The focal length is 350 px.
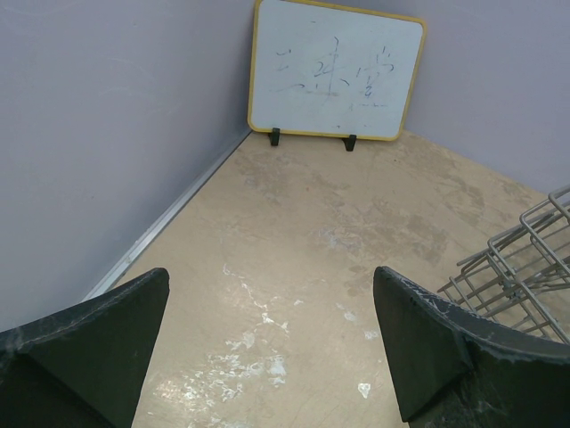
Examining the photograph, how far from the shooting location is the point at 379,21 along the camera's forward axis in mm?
574

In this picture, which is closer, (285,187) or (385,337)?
(385,337)

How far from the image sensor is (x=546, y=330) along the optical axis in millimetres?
514

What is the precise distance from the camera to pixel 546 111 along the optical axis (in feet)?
1.98

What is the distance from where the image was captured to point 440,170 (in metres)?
0.68

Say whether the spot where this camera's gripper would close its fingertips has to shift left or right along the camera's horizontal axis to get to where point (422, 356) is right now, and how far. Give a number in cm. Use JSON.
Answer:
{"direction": "right", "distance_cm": 4.5}

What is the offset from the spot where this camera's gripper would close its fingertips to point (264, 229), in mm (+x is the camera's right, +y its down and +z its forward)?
(-30, -6, 380)

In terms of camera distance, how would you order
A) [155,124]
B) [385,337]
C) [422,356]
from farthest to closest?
[155,124] > [385,337] > [422,356]

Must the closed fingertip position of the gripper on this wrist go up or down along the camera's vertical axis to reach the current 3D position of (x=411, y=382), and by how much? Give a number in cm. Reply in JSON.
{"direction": "down", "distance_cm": 2.5}

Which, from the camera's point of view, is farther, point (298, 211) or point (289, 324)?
point (298, 211)

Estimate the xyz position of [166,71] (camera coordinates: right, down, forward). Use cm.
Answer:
(-14.9, -17.7, 41.9)

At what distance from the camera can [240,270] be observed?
0.48 m

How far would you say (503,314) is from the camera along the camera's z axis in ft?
1.70

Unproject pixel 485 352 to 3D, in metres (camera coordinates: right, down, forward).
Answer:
(0.037, 0.026, 0.065)

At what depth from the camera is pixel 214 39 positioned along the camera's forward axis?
1.563 feet

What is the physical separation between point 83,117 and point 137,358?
302 millimetres

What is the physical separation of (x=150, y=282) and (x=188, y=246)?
37.2cm

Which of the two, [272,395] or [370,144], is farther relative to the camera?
[370,144]

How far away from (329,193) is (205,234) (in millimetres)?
221

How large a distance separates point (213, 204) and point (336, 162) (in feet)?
0.79

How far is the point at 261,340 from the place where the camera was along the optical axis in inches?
17.08

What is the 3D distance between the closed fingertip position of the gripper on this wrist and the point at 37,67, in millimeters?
274

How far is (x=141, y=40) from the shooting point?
0.36m

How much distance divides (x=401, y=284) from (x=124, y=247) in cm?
45.9

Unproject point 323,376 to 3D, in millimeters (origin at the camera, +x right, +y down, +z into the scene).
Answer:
(42, 195, 421)

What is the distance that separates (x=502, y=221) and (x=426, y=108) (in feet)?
0.86

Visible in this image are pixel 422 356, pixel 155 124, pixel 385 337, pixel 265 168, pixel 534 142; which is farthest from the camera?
pixel 534 142
